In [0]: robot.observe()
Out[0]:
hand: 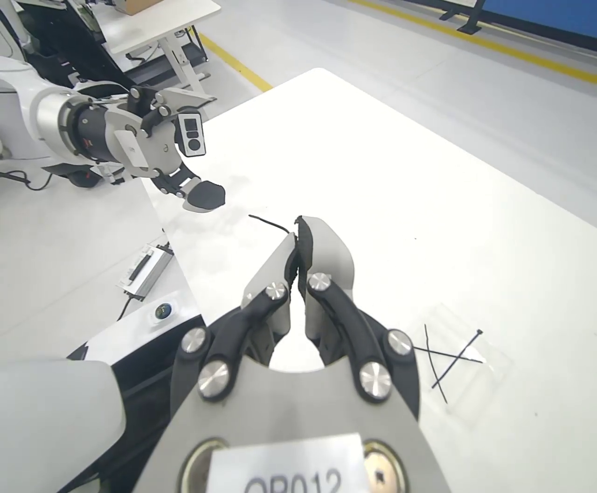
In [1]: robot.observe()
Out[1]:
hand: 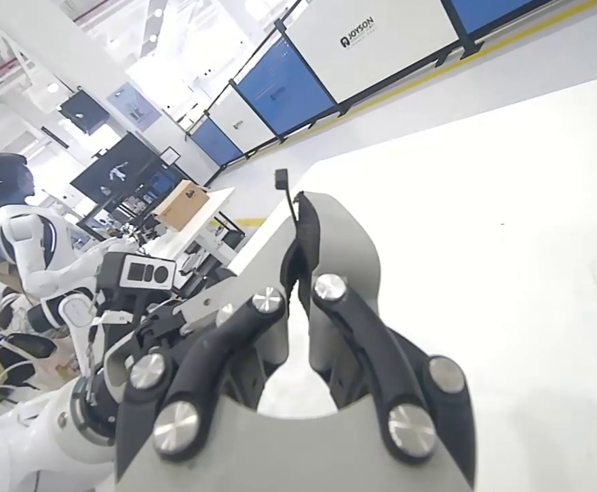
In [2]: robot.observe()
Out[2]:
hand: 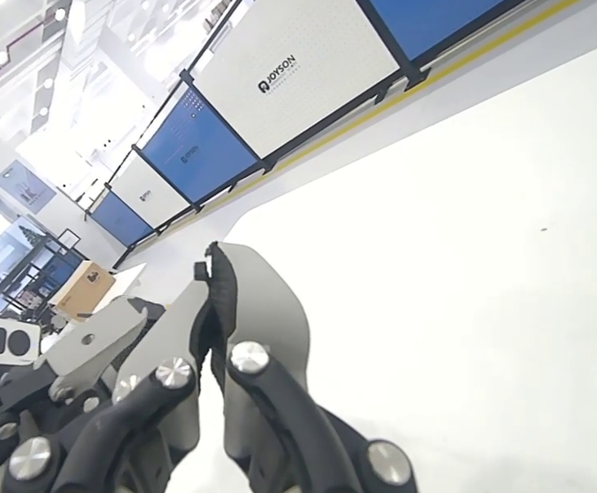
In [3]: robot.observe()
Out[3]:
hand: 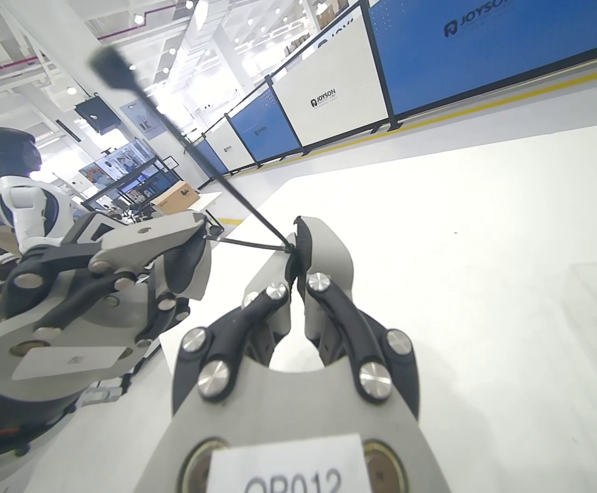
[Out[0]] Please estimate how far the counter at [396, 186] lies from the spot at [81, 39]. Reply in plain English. Around 74.3 in, point to point.
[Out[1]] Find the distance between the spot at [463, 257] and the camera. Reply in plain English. About 12.0 in.
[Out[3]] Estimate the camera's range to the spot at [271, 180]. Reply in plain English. Approximately 107.7 in.
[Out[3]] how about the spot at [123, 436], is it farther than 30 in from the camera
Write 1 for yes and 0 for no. 1
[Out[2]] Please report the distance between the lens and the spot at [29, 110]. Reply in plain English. The depth is 185.5 in.
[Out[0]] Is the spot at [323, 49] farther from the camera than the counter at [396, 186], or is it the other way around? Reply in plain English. The spot at [323, 49] is farther.
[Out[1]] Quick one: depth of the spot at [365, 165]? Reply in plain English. That's 22.4 in.
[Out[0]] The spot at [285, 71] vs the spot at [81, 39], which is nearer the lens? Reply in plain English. Looks like the spot at [81, 39].
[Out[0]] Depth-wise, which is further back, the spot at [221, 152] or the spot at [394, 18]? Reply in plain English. The farther one is the spot at [394, 18].
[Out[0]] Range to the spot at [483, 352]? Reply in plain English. Roughly 11.1 in from the viewpoint.
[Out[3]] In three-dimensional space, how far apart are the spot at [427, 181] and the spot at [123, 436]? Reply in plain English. About 65.5 in.
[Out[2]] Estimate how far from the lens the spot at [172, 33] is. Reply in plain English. The spot at [172, 33] sits about 206.2 in away.
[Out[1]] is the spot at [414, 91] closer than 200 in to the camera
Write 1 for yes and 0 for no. 1
